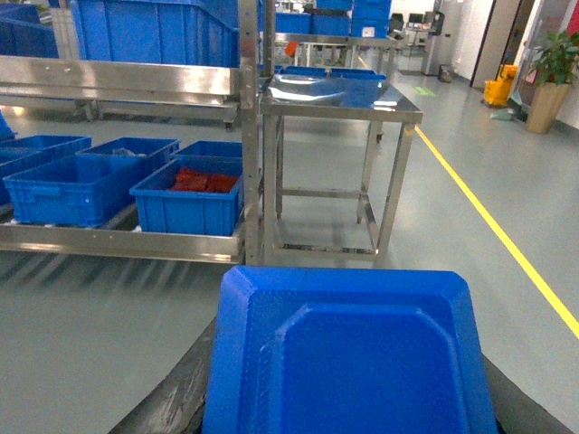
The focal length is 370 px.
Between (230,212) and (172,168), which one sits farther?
(172,168)

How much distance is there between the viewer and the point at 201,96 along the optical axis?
1.010m

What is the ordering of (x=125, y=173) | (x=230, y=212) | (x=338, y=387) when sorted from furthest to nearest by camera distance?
(x=125, y=173), (x=230, y=212), (x=338, y=387)

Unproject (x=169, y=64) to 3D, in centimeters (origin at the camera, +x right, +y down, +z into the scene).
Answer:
(-34.2, -43.4, 97.4)

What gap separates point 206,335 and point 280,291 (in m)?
0.018

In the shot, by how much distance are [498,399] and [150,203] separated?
1310mm

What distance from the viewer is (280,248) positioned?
154.4 cm

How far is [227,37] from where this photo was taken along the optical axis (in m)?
1.267

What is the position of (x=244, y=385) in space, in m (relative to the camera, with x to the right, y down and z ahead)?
(-0.009, 0.027, 0.061)

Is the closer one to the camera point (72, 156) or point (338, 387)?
point (338, 387)

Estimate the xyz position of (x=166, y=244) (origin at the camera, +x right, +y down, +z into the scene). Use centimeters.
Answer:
(-46.4, 6.5, 128.9)

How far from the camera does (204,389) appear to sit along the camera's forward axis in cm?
6.4

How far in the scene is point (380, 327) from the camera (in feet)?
0.216

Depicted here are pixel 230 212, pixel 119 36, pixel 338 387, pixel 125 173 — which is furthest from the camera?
pixel 125 173

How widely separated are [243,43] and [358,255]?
91.5cm

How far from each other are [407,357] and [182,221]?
50.69 inches

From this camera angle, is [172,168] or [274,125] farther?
[172,168]

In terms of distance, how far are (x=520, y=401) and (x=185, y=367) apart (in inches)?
2.50

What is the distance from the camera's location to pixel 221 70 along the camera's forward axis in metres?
0.977

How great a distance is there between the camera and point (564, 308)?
160.0 cm

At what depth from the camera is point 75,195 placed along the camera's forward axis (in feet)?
4.180

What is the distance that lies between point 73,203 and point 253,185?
640mm

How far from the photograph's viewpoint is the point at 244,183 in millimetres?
1300
